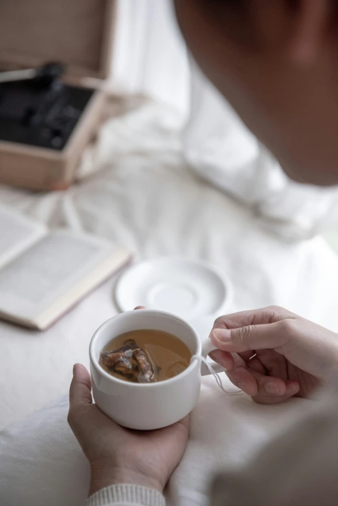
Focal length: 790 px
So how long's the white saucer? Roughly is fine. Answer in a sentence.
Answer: The estimate for the length of the white saucer is 132 millimetres.
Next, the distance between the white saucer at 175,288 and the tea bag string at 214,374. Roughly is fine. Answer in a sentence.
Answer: A straight line from the white saucer at 175,288 to the tea bag string at 214,374 would be 248 millimetres long.
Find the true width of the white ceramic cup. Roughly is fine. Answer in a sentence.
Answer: The white ceramic cup is approximately 87 millimetres in width.
